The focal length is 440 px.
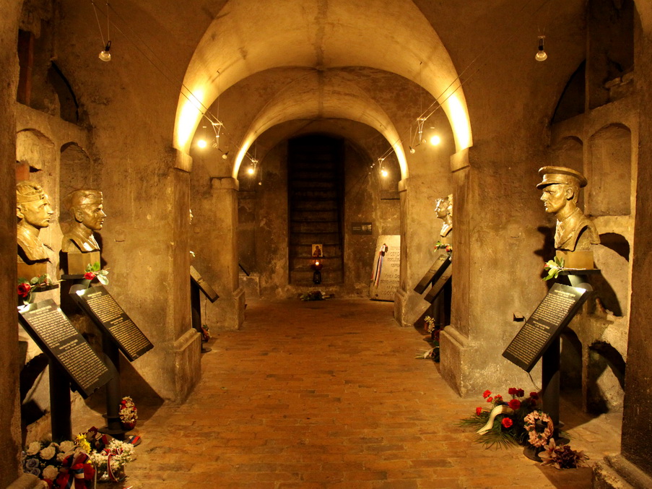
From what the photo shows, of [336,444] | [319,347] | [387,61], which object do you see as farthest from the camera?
[319,347]

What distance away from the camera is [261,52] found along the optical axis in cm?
647

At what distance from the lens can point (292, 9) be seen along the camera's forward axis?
5.50 m

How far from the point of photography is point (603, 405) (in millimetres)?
5021

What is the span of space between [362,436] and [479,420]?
1.30 meters

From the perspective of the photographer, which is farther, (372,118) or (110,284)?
(372,118)

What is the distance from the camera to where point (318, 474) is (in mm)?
3816

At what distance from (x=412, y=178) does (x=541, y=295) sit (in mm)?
4303

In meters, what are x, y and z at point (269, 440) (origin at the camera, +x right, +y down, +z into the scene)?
(-0.56, 1.96, 4.44)

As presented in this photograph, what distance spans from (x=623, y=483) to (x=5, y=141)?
386cm

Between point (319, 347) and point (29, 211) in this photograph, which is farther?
point (319, 347)

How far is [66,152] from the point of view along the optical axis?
208 inches

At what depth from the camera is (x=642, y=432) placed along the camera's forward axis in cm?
247

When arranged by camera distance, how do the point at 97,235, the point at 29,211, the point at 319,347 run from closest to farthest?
1. the point at 29,211
2. the point at 97,235
3. the point at 319,347

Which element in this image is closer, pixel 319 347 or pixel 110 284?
pixel 110 284

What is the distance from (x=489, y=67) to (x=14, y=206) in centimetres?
495

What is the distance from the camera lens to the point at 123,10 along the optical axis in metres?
4.67

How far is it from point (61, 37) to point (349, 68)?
15.0 feet

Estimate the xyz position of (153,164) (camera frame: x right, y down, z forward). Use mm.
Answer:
(-2027, -941, 5228)

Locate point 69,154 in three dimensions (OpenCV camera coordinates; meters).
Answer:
(-3.04, -1.07, 5.28)

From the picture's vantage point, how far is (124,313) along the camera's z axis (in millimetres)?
4455

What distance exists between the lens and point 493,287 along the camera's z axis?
546 cm

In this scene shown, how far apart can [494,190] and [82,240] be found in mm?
4596
